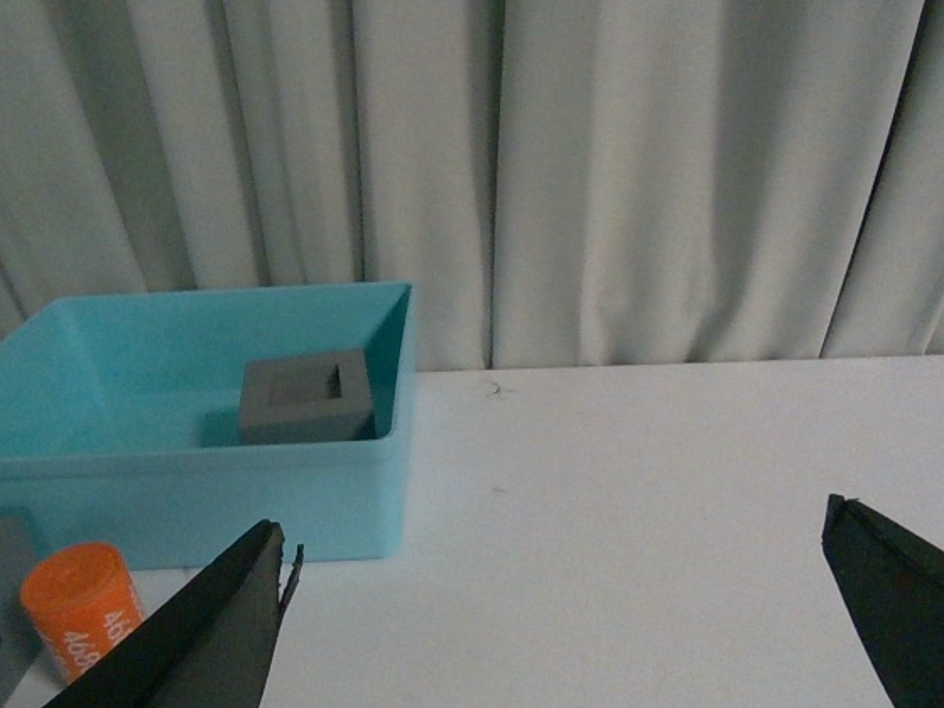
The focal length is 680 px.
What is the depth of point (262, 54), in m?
0.49
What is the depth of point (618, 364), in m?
0.67
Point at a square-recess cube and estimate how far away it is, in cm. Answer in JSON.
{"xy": [301, 399], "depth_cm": 49.0}
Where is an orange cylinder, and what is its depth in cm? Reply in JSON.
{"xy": [80, 602], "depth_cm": 32.3}
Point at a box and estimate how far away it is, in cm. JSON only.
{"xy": [92, 426], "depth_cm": 59.5}
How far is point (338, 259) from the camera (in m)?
0.59
